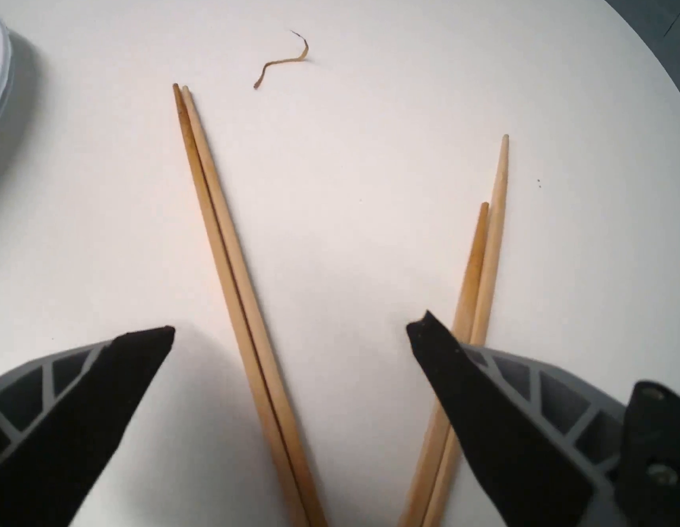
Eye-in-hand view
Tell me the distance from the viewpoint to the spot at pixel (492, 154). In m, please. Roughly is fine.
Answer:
0.21 m.
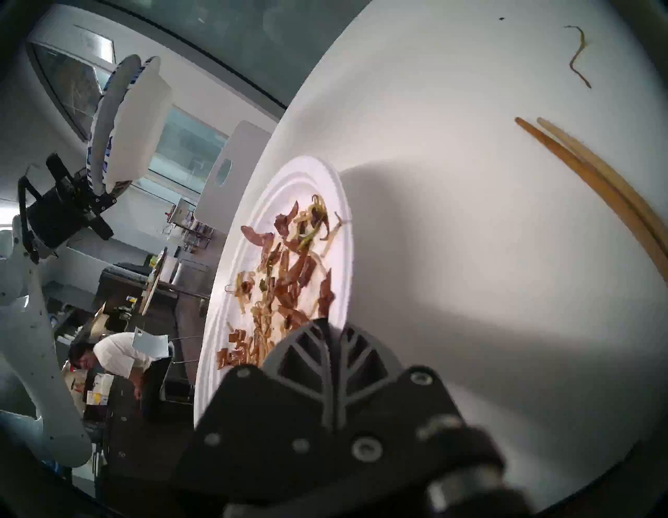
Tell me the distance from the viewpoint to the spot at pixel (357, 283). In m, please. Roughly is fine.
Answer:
0.17 m.
